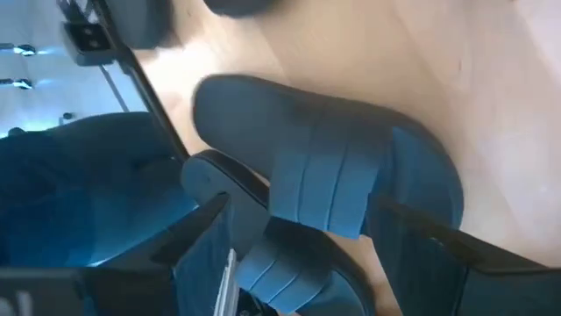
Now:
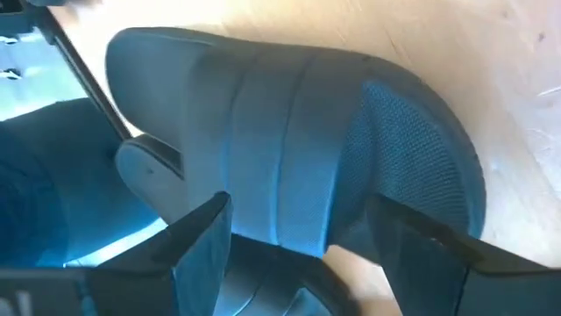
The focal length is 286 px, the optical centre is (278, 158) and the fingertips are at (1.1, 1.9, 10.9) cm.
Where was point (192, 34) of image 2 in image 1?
[271, 84]
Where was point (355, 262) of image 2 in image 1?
[371, 253]
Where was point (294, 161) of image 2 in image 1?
[347, 177]
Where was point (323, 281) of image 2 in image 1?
[349, 268]
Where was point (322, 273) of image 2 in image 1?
[347, 261]
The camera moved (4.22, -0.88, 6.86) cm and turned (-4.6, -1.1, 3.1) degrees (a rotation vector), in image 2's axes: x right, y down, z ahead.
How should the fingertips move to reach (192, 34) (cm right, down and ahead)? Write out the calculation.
Same point in image 1: (271, 84)
Lens distortion: small
Corrected for the turn = (271, 84) rotated by (4.6, 1.1, -3.1) degrees = (272, 59)
Shift in x = 272 − 192 = 80 px
Pixels from centre = 272 − 278 = -6 px
Depth = (focal length × move right − pixels from centre × move ahead) ÷ shift = (286 × 4.22 − (-6) × 6.86) ÷ 80 = (1206.92 − (-41.16)) ÷ 80 = 1248.08 ÷ 80 = 15.6 cm
Right of the camera = (x − centre x) × depth ÷ focal length = (192 − 278) × 15.6 ÷ 286 = -4.7 cm
Down from the camera = (y − centre y) × depth ÷ focal length = (34 − 158) × 15.6 ÷ 286 = -6.8 cm
Offset = (right, down, depth) − fingertips = (-4.7, -6.8, 15.6) − (1.1, 1.9, 10.9) = (-5.8, -8.7, 4.7) cm
If I closed now, would that point be between the fingertips? no
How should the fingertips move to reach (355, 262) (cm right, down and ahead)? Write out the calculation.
Same point in image 1: (371, 253)
Lens distortion: small
Corrected for the turn = (371, 253) rotated by (4.6, 1.1, -3.1) degrees = (379, 223)
Shift in y = 223 − 262 = -39 px
Pixels from centre = 223 − 158 = 65 px
Depth = (focal length × move down − pixels from centre × move ahead) ÷ shift = (286 × (-0.88) − 65 × 6.86) ÷ (-39) = (-251.68 − 445.9) ÷ (-39) = -697.58 ÷ (-39) = 17.9 cm
Right of the camera = (x − centre x) × depth ÷ focal length = (355 − 278) × 17.9 ÷ 286 = 4.8 cm
Down from the camera = (y − centre y) × depth ÷ focal length = (262 − 158) × 17.9 ÷ 286 = 6.5 cm
Offset = (right, down, depth) − fingertips = (4.8, 6.5, 17.9) − (1.1, 1.9, 10.9) = (3.7, 4.6, 7.0) cm
If I closed now, would that point be between the fingertips? no
